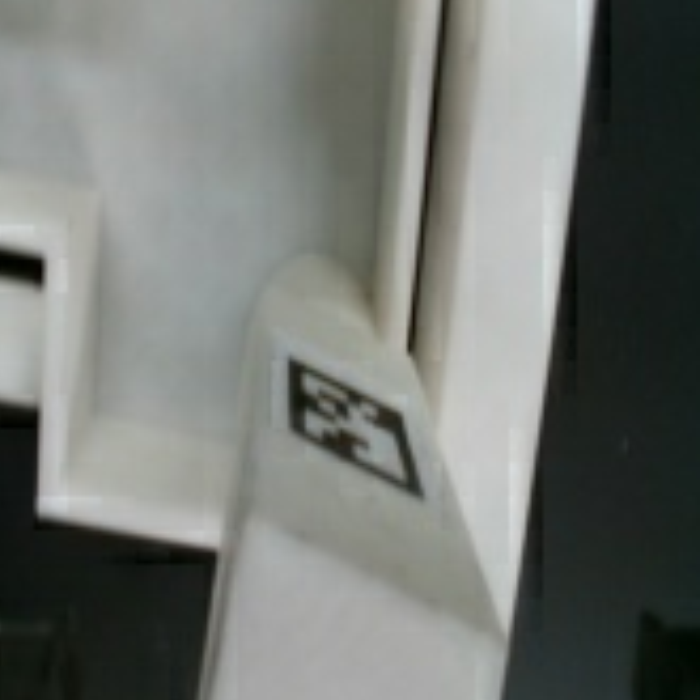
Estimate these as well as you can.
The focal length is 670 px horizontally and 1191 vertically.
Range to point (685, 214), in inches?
Approximately 7 in.
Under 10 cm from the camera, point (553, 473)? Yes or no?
No.
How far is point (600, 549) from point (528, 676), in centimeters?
Approximately 3 cm.
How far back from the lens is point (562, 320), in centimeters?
Approximately 17 cm.
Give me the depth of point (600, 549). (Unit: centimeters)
Approximately 18 cm.
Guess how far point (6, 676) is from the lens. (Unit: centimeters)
Approximately 7 cm.
